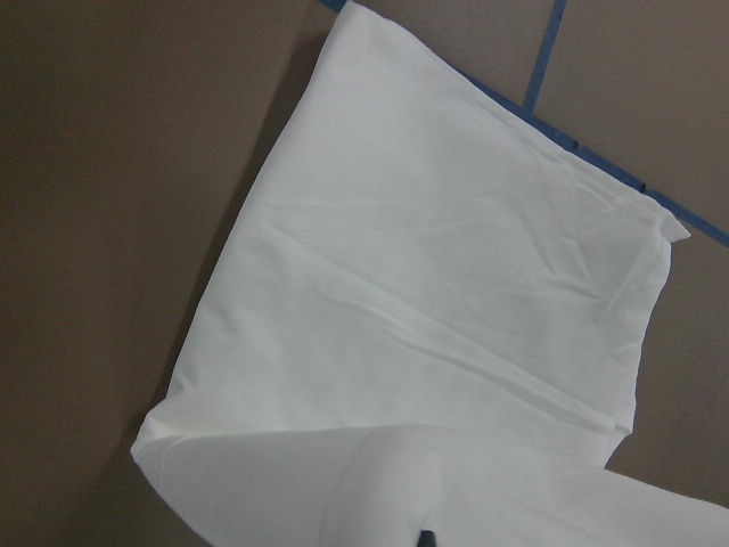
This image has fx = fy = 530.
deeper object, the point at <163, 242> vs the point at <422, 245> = the point at <422, 245>
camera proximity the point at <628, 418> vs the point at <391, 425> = the point at <391, 425>
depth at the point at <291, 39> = 0.312 metres
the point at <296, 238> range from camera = 0.314 metres
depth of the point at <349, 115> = 0.322 metres
